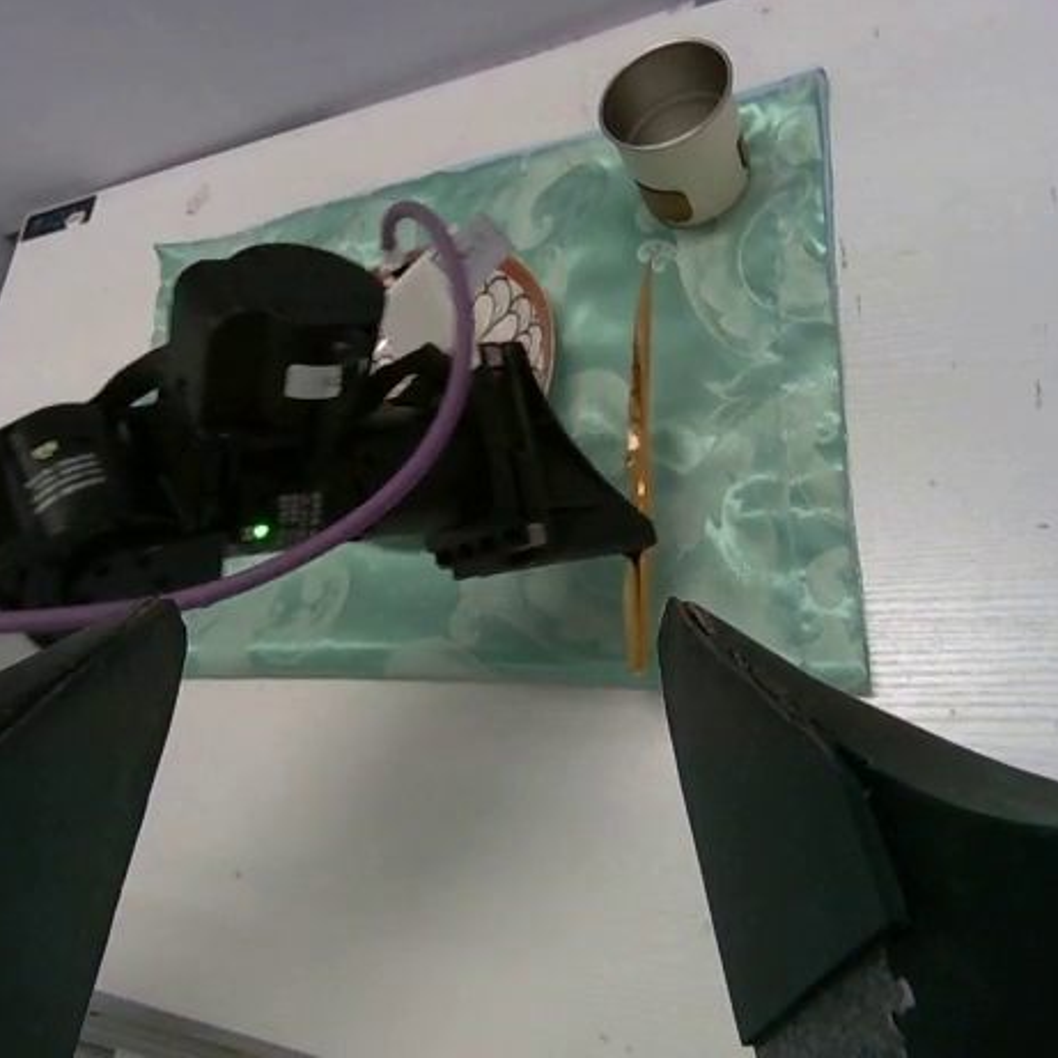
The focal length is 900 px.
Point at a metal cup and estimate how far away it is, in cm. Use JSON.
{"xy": [668, 111], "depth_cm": 54.1}
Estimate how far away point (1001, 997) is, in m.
0.061
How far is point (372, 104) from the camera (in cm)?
77.4
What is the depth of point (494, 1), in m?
0.668
